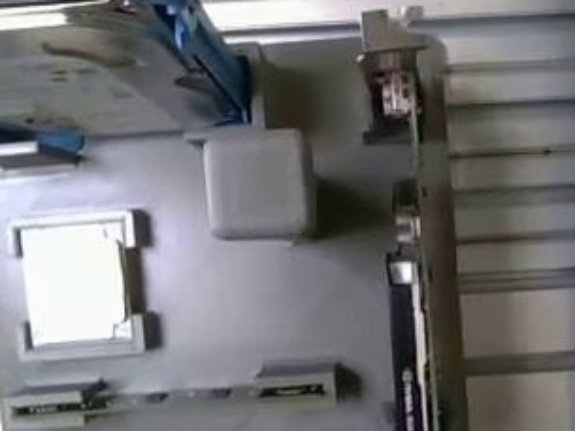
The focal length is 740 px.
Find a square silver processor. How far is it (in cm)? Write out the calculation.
Position in the image: (78, 256)
Opposite edges: (72, 214), (85, 357)
Apparent size = √((85 - 72)² + (357 - 214)²) = 144 px
Actual size ≈ 6.4 cm
Distance = focal length · actual size / apparent size = 740 · 6.4 / 144 = 32.9 cm
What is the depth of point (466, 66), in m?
0.351
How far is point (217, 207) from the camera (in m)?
0.203
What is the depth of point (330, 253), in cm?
34.1
